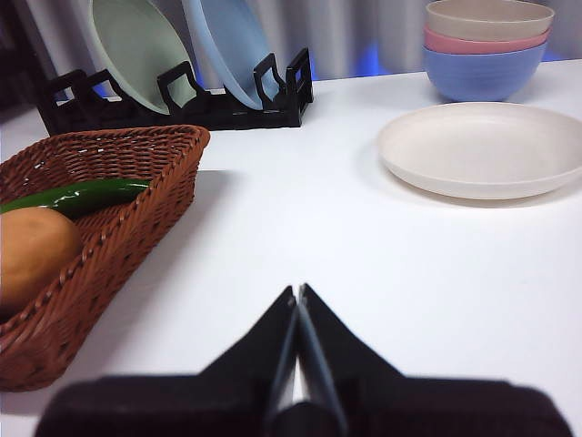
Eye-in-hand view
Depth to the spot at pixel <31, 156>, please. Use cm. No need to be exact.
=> 42cm
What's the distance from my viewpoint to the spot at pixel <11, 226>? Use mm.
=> 273mm
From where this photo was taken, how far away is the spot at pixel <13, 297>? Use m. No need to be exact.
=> 0.26m
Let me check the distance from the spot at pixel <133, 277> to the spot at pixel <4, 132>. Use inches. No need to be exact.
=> 23in
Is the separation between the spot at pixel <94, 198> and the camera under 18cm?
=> no
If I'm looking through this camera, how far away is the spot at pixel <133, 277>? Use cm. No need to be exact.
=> 33cm
